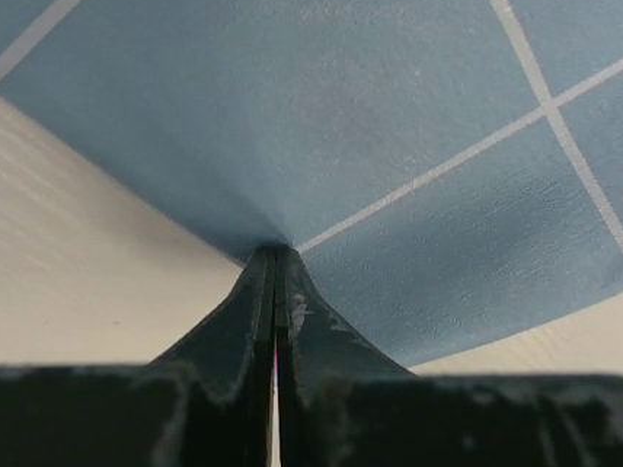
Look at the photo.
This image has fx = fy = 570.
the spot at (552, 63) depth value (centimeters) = 12.0
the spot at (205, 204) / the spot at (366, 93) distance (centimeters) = 4.6
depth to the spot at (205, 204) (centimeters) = 13.5
